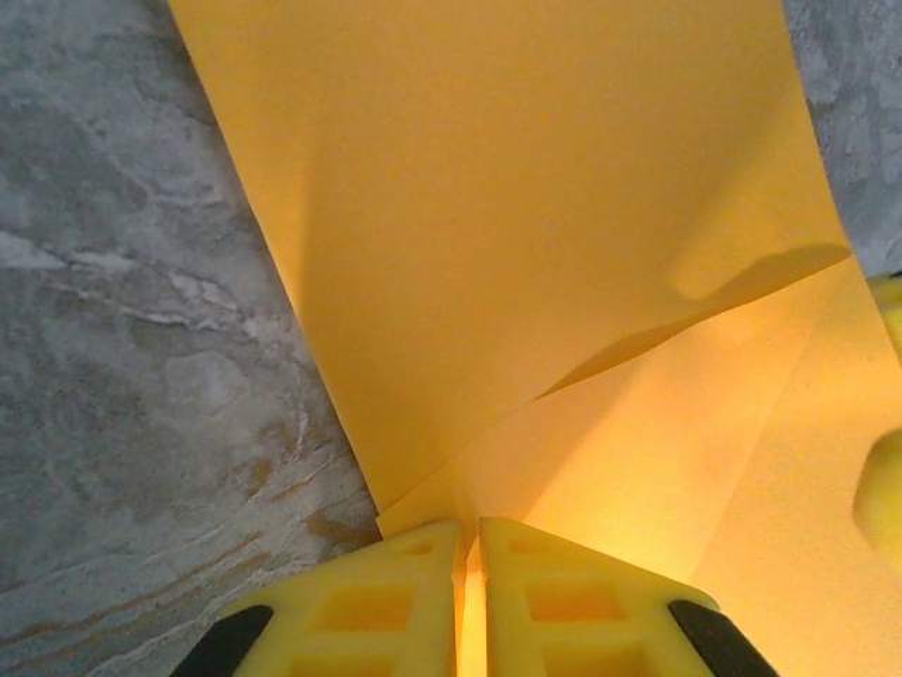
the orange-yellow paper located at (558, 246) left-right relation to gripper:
right
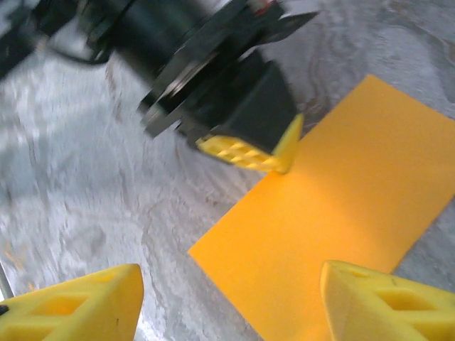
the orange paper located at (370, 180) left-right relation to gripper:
right
